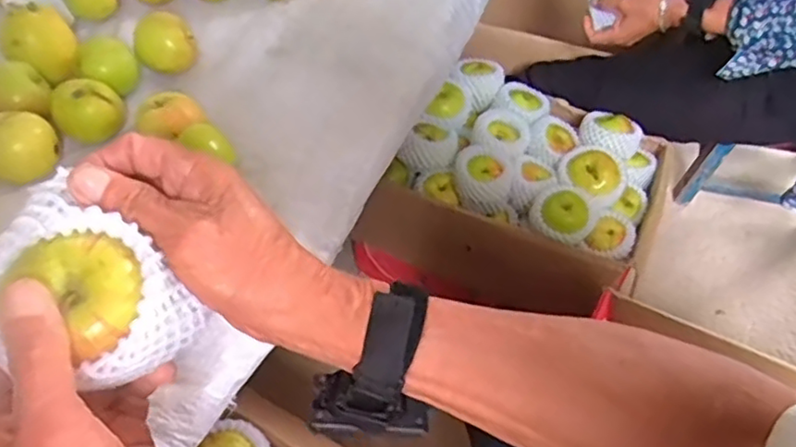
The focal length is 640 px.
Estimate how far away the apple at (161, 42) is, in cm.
68.3
